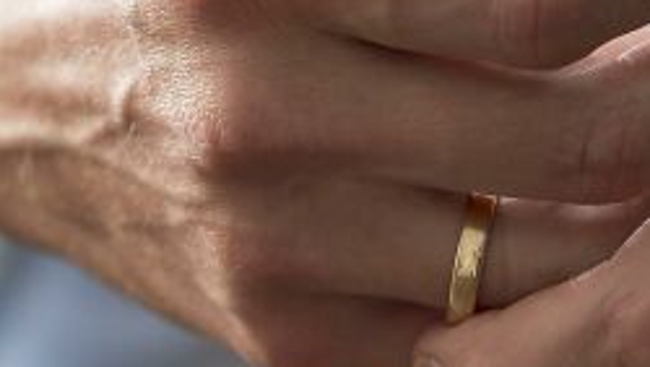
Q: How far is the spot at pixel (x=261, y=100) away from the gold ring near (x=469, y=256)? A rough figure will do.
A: 44 mm.
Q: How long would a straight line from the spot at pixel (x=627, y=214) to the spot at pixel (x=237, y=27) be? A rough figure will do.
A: 72 mm.
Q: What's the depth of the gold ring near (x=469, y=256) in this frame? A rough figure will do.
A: 493 mm.
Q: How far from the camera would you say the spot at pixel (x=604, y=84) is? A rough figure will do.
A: 475 mm.
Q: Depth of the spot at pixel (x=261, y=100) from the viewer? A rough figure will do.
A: 477 mm.
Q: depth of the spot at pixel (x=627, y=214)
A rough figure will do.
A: 497 mm.
